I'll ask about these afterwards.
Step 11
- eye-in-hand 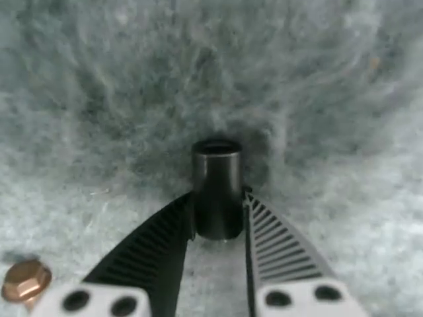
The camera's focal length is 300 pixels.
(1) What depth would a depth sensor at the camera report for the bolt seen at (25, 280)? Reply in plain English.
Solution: The bolt seen at (25, 280) appears at a camera distance of 5.3 inches.
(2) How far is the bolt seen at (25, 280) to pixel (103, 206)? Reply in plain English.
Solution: In the real scene, the bolt seen at (25, 280) and pixel (103, 206) are separated by 2.0 inches, point to point.
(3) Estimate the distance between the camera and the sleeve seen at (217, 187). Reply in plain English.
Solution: The sleeve seen at (217, 187) has a depth from the camera of 4.2 inches.
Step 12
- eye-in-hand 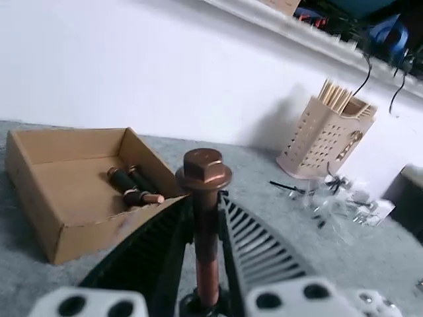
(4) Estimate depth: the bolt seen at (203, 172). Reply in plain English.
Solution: The range from the camera to the bolt seen at (203, 172) is 4.2 inches.
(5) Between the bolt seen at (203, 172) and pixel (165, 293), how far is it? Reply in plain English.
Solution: The distance separating pixel (165, 293) and the bolt seen at (203, 172) is roughly 1.6 inches.
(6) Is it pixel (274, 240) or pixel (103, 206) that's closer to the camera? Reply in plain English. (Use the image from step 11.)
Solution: Of pixel (274, 240) and pixel (103, 206), the camera is closer to pixel (274, 240).
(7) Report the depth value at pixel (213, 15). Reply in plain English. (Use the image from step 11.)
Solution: Pixel (213, 15) has a depth from the camera of 3.9 inches.
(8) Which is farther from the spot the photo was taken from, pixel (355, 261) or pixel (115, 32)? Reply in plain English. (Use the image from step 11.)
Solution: Of pixel (355, 261) and pixel (115, 32), the more distant from the viewpoint is pixel (355, 261).
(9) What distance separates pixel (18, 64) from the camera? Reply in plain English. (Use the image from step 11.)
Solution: In camera coordinates, pixel (18, 64) has a depth of 4.3 inches.
